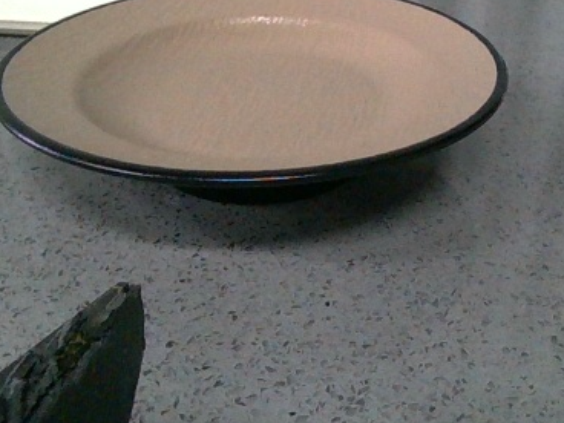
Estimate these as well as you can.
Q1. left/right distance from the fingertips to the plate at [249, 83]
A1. 5.0 cm left

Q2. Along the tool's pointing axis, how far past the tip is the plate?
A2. 22.3 cm

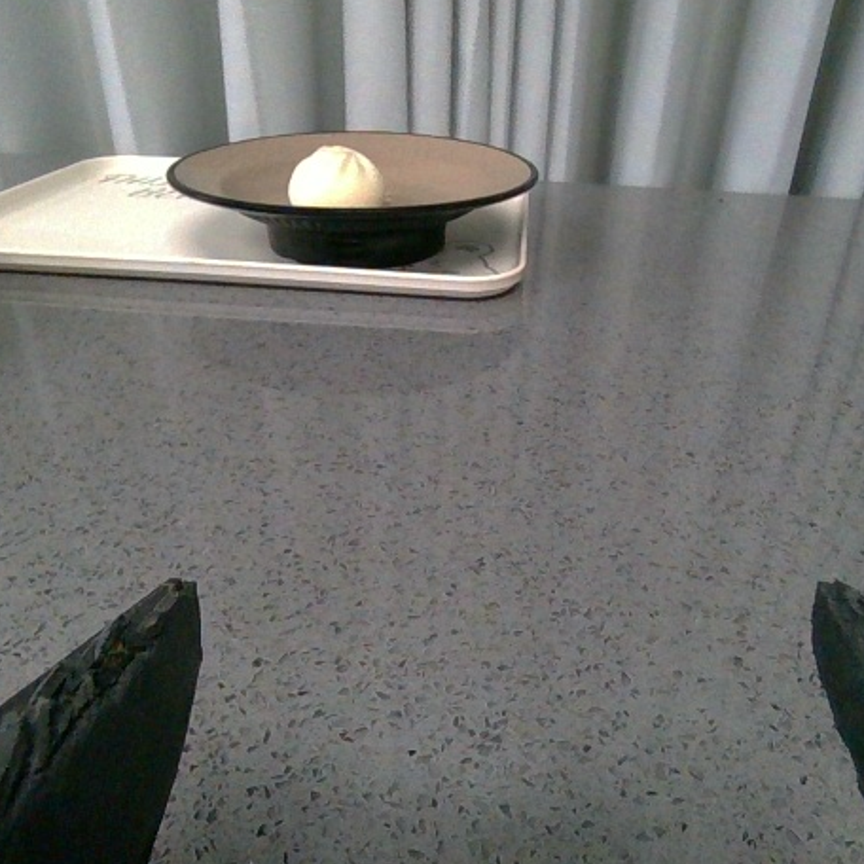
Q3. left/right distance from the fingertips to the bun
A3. 6.5 cm left

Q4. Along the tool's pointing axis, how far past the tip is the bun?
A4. 37.3 cm

